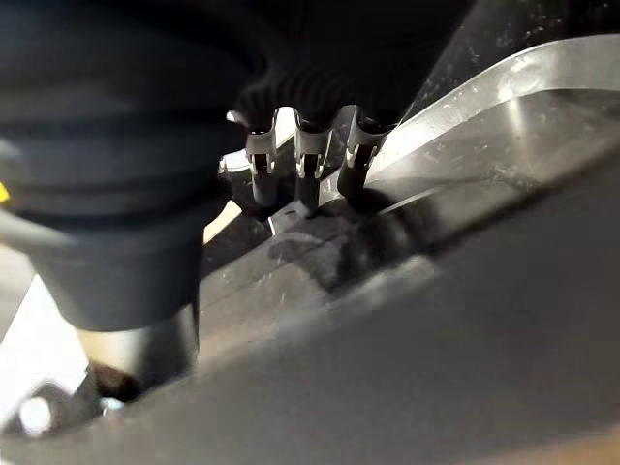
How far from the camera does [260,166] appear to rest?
0.149m

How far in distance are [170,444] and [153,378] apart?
0.71 inches

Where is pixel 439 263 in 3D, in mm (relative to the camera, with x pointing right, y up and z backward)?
(34, -4, -73)

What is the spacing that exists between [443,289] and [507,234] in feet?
0.068

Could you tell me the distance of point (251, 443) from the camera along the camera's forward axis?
61 millimetres

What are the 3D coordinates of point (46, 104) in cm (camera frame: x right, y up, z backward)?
(-3.4, 1.9, -4.1)

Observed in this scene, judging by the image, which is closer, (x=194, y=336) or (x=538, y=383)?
(x=538, y=383)

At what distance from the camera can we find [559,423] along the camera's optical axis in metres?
0.047

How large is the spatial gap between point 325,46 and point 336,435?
7.4 centimetres

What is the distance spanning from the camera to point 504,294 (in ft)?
0.200

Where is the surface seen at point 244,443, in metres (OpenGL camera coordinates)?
(-0.010, -0.039, -0.062)

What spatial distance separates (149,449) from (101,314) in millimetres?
31

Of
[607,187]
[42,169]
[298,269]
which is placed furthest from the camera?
[298,269]

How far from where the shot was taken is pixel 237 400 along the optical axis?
65 mm

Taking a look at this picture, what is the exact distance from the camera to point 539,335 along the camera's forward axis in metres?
0.055

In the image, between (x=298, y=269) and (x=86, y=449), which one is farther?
(x=298, y=269)

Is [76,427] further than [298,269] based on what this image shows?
No

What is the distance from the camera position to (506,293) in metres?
0.061

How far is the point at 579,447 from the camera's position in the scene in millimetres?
46

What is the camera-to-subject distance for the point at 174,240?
62 mm

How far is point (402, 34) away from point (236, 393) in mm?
82

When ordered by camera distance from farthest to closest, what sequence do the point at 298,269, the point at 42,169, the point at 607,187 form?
the point at 298,269, the point at 607,187, the point at 42,169
